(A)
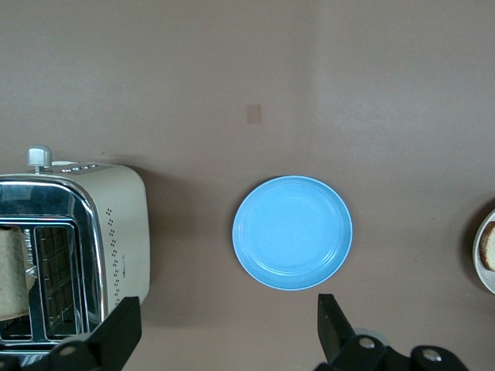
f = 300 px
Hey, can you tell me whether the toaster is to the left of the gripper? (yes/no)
Yes
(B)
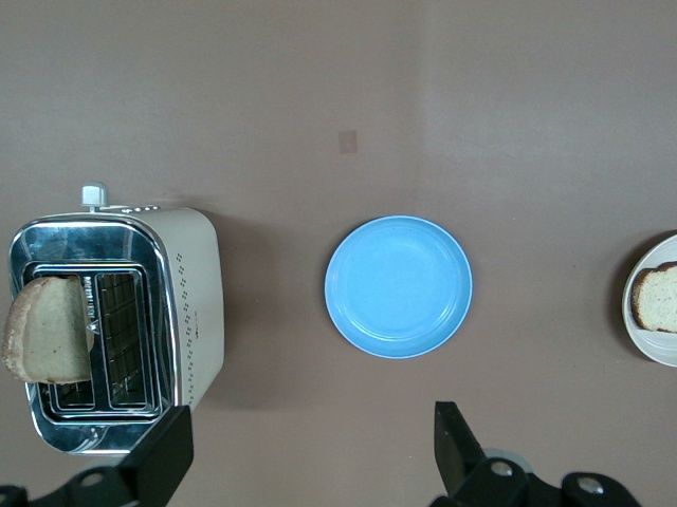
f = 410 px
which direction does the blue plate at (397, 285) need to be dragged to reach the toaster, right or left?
Left
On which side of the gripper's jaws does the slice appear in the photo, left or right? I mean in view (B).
Left
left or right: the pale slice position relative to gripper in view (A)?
Left
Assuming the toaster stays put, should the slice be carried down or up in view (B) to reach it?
Up
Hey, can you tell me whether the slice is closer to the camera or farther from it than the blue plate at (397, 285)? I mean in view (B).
Closer
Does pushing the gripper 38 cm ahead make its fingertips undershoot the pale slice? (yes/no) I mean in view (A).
No
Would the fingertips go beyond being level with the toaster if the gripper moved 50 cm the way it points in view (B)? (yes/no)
Yes
